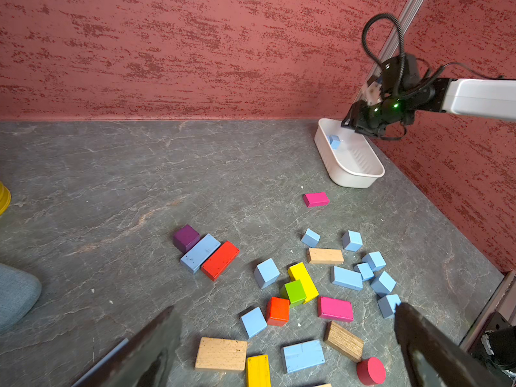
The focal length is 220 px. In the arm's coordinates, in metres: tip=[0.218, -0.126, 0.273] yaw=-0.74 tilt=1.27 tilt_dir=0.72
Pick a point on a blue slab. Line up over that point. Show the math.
Blue slab: at (205, 247)
Where the gripper would land: (221, 385)
Gap right in the picture ≈ -0.063 m
Gap up in the picture ≈ 0.165 m
Picture right, in the arm's axes = (cos(yaw), sin(yaw)) = (cos(-0.74), sin(-0.74)) = (0.738, -0.674)
Picture up, in the arm's axes = (-sin(yaw), cos(yaw)) = (0.674, 0.738)
Move = gap right × picture right + gap up × picture up = -0.063 × (0.738, -0.674) + 0.165 × (0.674, 0.738) = (0.065, 0.164) m
New position = tip + move = (0.218, -0.126) + (0.065, 0.164) = (0.283, 0.038) m
Length of the move = √(0.065² + 0.164²) = 0.176 m
Lined up before moving (within 0.02 m)? 0.176 ≥ 0.02, so no
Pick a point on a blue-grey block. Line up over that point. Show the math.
Blue-grey block: at (345, 277)
Where the gripper would land: (221, 385)
Gap right in the picture ≈ 0.201 m
Gap up in the picture ≈ 0.154 m
Picture right, in the arm's axes = (cos(yaw), sin(yaw)) = (cos(-0.74), sin(-0.74)) = (0.738, -0.674)
Picture up, in the arm's axes = (-sin(yaw), cos(yaw)) = (0.674, 0.738)
Move = gap right × picture right + gap up × picture up = 0.201 × (0.738, -0.674) + 0.154 × (0.674, 0.738) = (0.252, -0.022) m
New position = tip + move = (0.218, -0.126) + (0.252, -0.022) = (0.470, -0.148) m
Length of the move = √(0.252² + (-0.022)²) = 0.253 m
Lined up before moving (within 0.02 m)? 0.253 ≥ 0.02, so no
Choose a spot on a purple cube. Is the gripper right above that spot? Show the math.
Purple cube: at (185, 238)
Where the gripper would land: (221, 385)
Gap right in the picture ≈ -0.094 m
Gap up in the picture ≈ 0.166 m
Picture right, in the arm's axes = (cos(yaw), sin(yaw)) = (cos(-0.74), sin(-0.74)) = (0.738, -0.674)
Picture up, in the arm's axes = (-sin(yaw), cos(yaw)) = (0.674, 0.738)
Move = gap right × picture right + gap up × picture up = -0.094 × (0.738, -0.674) + 0.166 × (0.674, 0.738) = (0.043, 0.186) m
New position = tip + move = (0.218, -0.126) + (0.043, 0.186) = (0.261, 0.060) m
Length of the move = √(0.043² + 0.186²) = 0.191 m
Lined up (within 0.02 m)? 0.191 ≥ 0.02, so no
